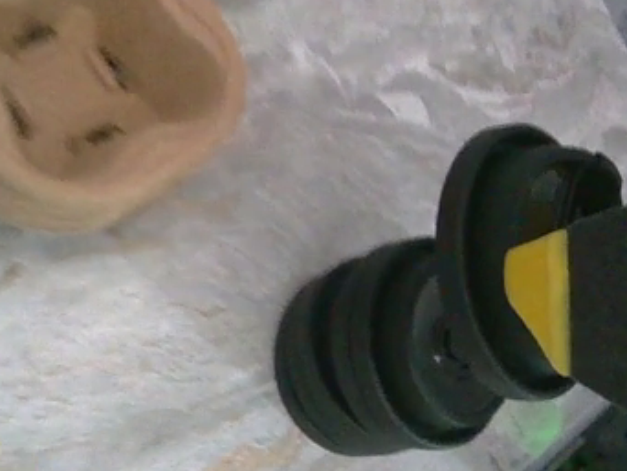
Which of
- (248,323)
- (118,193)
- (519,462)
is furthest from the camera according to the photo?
(519,462)

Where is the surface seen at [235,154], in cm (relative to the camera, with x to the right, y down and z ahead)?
(-3.8, -3.9, 34.9)

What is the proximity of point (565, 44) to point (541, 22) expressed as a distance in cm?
2.4

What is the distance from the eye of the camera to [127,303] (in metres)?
0.306

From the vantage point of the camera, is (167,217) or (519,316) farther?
(167,217)

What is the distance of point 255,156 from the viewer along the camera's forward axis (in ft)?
1.161

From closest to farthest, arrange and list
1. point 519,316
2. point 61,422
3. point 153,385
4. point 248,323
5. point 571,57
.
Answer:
point 519,316 < point 61,422 < point 153,385 < point 248,323 < point 571,57

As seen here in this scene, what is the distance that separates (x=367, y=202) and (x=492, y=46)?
155 mm

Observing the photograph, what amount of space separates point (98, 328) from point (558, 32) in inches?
14.66

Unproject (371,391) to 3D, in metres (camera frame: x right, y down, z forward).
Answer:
(0.023, 0.061, 0.284)

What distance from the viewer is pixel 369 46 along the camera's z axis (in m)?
0.408

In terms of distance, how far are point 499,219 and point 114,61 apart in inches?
6.63

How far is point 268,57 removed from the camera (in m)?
0.372

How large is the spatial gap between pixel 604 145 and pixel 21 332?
38.9cm

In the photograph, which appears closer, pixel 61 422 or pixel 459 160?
pixel 459 160

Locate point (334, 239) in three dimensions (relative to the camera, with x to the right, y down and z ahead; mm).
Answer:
(11, 2, 366)

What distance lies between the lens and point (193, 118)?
26.2 centimetres

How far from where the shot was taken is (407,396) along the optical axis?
0.281 m

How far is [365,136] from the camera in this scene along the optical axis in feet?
1.281

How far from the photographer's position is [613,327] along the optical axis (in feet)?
0.523

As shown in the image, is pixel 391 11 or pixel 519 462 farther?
pixel 391 11

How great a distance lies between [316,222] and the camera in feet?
1.189

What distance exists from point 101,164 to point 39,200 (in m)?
0.028
